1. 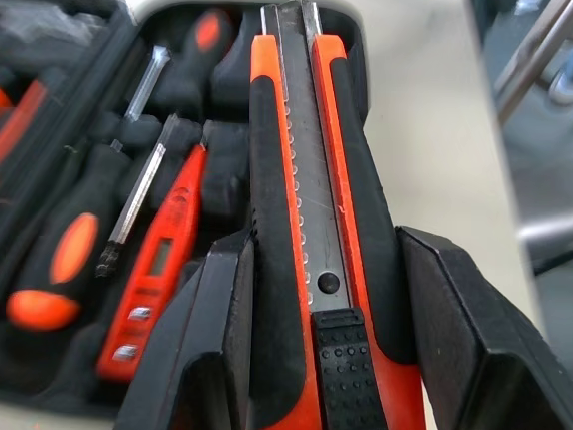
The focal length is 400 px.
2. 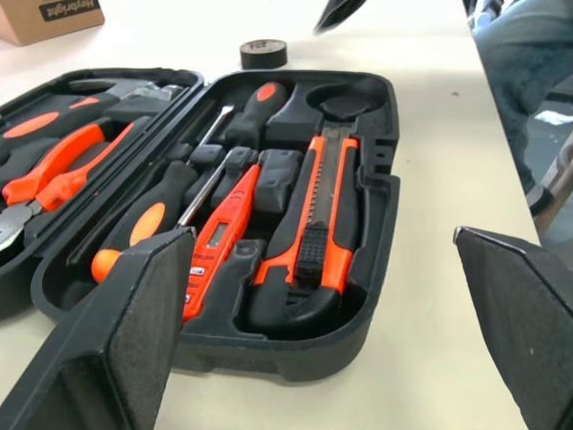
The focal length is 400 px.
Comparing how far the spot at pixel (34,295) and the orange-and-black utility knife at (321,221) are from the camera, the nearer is the spot at pixel (34,295).
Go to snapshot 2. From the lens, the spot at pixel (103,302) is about 6.5 cm away.
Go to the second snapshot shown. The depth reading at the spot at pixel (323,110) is 28.5 cm.
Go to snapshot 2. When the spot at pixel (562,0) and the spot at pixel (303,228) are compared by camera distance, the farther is the spot at pixel (562,0).
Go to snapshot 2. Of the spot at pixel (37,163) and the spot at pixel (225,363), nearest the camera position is the spot at pixel (225,363).
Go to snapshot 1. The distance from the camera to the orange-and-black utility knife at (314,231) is 9.5 cm.
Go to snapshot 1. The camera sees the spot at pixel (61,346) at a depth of 14.5 cm.
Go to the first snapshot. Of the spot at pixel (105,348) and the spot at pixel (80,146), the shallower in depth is the spot at pixel (105,348).
